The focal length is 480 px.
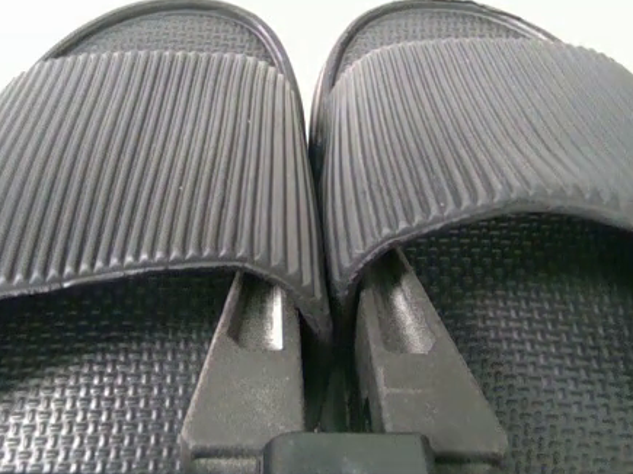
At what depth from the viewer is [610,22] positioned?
0.292m

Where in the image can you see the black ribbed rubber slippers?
(154, 188)

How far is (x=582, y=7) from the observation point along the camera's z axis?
11.77 inches

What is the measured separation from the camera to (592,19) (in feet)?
0.979

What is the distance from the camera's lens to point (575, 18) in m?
0.307

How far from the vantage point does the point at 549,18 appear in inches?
12.65

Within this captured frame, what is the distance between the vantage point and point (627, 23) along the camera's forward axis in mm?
284
